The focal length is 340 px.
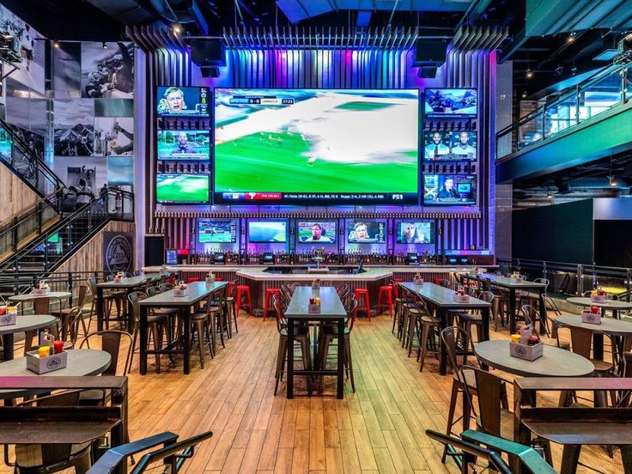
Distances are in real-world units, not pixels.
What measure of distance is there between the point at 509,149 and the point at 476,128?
1334mm

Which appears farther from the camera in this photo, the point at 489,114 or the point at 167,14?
the point at 489,114

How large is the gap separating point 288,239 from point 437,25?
25.3 feet

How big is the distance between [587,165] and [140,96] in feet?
43.6

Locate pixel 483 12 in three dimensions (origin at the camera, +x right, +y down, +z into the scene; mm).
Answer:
(4314, -5799, 8734)

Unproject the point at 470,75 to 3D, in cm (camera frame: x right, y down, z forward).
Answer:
(460, -483, 1009)

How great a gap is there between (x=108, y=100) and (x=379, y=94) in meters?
8.40

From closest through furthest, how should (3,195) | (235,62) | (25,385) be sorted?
1. (25,385)
2. (3,195)
3. (235,62)

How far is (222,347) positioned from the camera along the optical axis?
5.52m

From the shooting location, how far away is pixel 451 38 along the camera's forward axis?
28.8ft

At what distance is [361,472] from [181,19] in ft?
35.3

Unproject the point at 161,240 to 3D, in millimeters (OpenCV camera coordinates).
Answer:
(-4533, 88, 9891)

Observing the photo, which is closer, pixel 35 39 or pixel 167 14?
pixel 167 14

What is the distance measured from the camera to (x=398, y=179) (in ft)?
32.4

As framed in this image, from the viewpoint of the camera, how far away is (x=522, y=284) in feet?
20.8

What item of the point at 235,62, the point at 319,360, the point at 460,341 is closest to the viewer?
the point at 319,360

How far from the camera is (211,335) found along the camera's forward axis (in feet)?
16.7

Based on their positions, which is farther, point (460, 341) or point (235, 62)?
point (235, 62)

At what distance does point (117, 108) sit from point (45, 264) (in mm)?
5548

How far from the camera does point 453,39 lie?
29.3 ft

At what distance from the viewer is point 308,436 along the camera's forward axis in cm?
298

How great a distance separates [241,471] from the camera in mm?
2523

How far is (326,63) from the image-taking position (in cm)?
998
